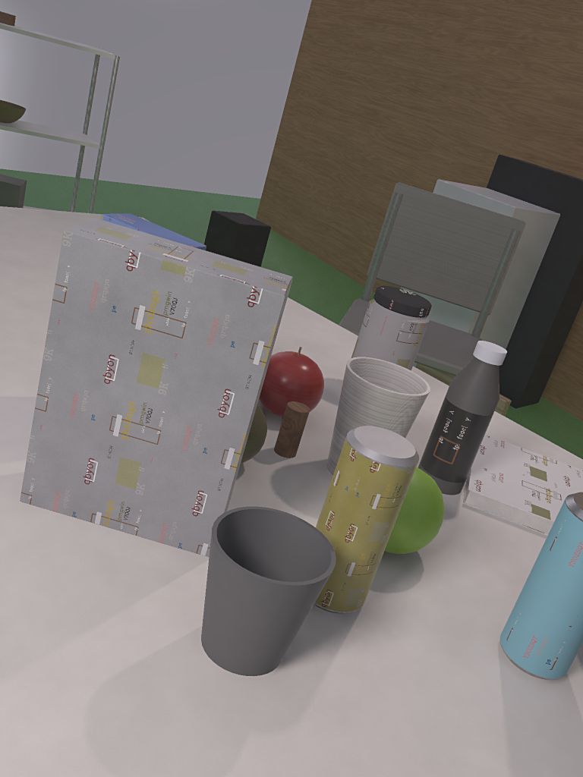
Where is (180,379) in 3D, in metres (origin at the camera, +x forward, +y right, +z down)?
(0.534, -0.077, -0.007)

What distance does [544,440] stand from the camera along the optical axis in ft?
3.338

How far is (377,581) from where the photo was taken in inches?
24.27

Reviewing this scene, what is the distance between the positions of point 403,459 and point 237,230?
9.942 feet

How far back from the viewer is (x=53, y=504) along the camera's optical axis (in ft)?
1.906

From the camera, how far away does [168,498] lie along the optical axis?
0.569 metres

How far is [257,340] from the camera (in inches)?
20.39

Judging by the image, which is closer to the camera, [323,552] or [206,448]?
[323,552]

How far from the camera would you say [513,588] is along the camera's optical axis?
0.663 metres

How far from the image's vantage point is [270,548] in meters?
0.518

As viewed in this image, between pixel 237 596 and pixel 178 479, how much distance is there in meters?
0.133

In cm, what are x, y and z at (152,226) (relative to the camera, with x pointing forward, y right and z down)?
(68.2, -12.3, -14.4)

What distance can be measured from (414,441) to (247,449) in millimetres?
271

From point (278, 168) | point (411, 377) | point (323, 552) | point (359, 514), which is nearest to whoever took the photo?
point (323, 552)

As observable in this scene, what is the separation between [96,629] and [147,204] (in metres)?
5.021

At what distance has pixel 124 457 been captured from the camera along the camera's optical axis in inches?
22.06

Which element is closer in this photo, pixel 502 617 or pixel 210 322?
pixel 210 322
